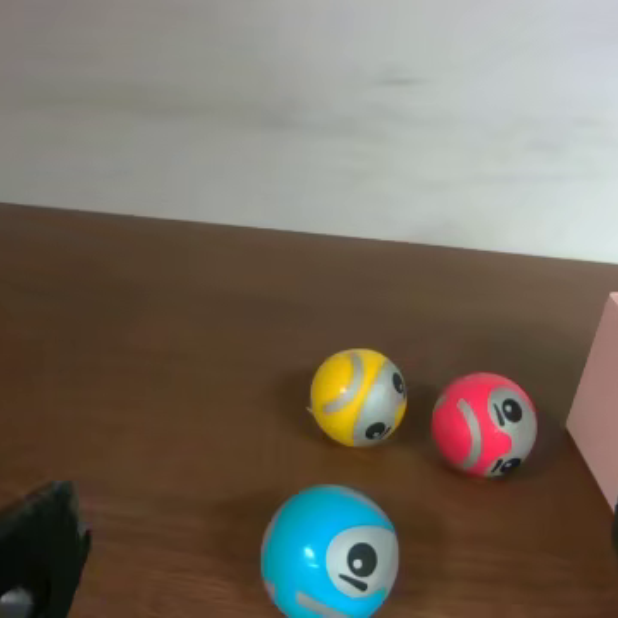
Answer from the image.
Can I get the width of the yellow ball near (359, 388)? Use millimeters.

56 mm

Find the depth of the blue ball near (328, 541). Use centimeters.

22.0 cm

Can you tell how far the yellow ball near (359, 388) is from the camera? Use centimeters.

31.9 cm

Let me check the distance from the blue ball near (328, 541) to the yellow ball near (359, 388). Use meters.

0.110 m

